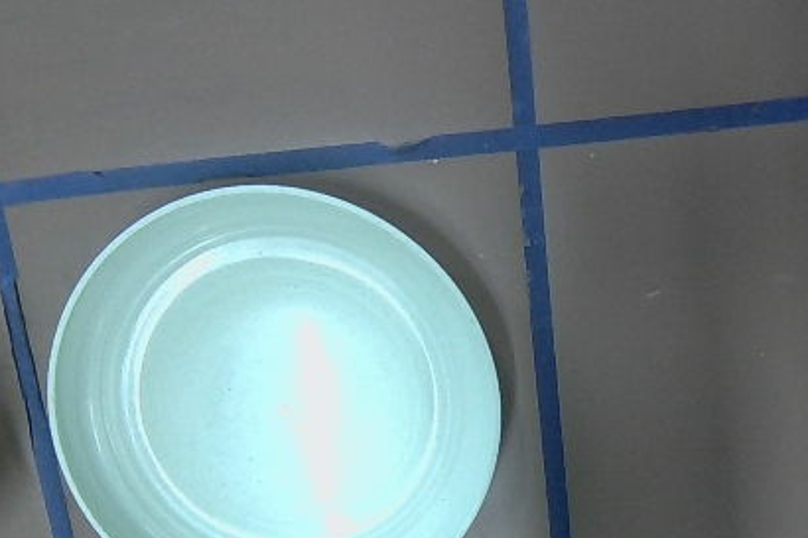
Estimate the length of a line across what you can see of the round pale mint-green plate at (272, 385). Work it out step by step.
Actual size ~ 19.7 cm
Opposite edges: (47, 396), (498, 408)
Size in pixels = sqrt((498 - 47)**2 + (408 - 396)**2) = 451 px
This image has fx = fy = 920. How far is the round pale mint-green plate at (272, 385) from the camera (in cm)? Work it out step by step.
Depth = focal length * actual size / size in pixels = 920 * 19.7 / 451 = 40.2 cm
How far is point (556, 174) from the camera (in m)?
0.405
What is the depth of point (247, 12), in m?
0.389
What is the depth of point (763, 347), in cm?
42.3
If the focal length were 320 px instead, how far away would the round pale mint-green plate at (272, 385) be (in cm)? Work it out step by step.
Depth = focal length * actual size / size in pixels = 320 * 19.7 / 451 = 14.0 cm
